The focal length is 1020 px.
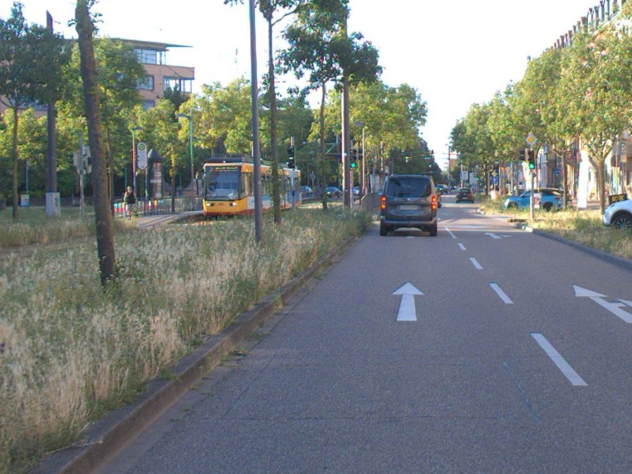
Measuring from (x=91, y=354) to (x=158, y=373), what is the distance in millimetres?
750

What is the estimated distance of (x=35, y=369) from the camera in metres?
6.64

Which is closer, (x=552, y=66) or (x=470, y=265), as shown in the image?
(x=470, y=265)

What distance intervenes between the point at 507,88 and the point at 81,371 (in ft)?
226

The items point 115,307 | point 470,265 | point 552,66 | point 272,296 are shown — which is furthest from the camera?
point 552,66

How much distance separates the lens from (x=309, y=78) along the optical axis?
37815 millimetres

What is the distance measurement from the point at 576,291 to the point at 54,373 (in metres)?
10.3

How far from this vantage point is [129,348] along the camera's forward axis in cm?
747

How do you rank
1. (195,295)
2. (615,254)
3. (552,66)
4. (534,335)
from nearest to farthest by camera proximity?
(195,295), (534,335), (615,254), (552,66)

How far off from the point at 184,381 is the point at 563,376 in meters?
2.99

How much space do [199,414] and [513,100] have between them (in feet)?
183

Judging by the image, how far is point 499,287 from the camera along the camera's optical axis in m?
15.8

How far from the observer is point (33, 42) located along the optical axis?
37.7 m

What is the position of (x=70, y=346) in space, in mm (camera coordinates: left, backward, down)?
(1726, -7570, 732)

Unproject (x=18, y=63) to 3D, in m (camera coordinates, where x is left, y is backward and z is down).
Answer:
(10.15, -36.30, -5.70)

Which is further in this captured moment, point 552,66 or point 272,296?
point 552,66

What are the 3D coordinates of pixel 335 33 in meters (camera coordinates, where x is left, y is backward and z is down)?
(-0.72, -37.76, -7.19)

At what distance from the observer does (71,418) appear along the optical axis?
19.1 feet

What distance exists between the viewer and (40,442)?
5.68m

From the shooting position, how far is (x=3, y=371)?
6.09 meters

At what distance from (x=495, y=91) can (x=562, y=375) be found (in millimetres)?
66066

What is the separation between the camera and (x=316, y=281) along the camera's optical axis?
16.9 m

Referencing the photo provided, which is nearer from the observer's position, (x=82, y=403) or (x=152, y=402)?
(x=82, y=403)
